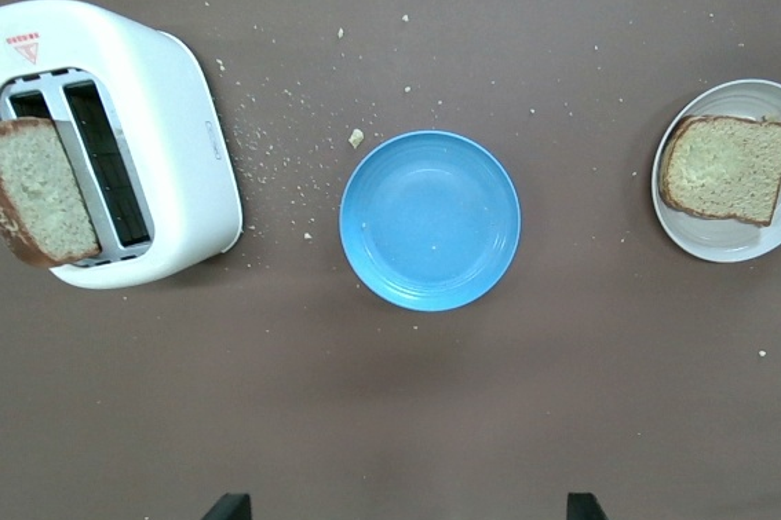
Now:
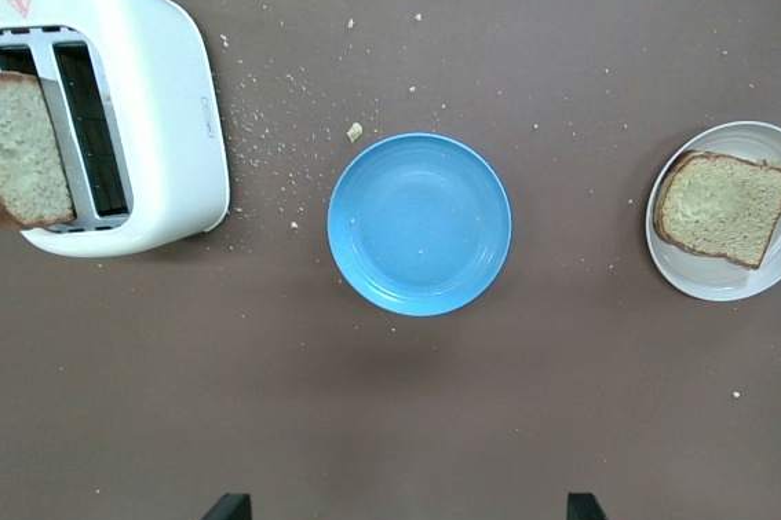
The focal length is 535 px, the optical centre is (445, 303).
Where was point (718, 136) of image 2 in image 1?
[714, 98]
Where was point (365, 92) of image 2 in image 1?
[362, 98]
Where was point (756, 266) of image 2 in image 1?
[768, 222]
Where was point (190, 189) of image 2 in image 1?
[206, 211]
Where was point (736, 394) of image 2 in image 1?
[762, 352]
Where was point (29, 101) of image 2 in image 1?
[47, 143]
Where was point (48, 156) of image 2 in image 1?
[70, 194]
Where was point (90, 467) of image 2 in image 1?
[136, 495]
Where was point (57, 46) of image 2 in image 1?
[66, 87]
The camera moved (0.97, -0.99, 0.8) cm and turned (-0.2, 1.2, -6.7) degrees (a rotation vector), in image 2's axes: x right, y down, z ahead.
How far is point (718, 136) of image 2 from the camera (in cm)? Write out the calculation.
Match in image 1: (714, 98)
Lens distortion: small
Without the rotation = (714, 98) rotated by (0.2, -1.2, 6.7) degrees = (722, 130)
Parallax in y = 130 - 136 = -6 px, too small to triangulate
Depth by eye ≈ 57.0 cm
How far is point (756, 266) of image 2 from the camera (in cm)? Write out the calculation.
Match in image 1: (768, 222)
Lens distortion: small
Without the rotation = (768, 222) rotated by (0.2, -1.2, 6.7) degrees = (760, 258)
Parallax in y = 258 - 266 = -8 px, too small to triangulate
Depth by eye ≈ 60.1 cm
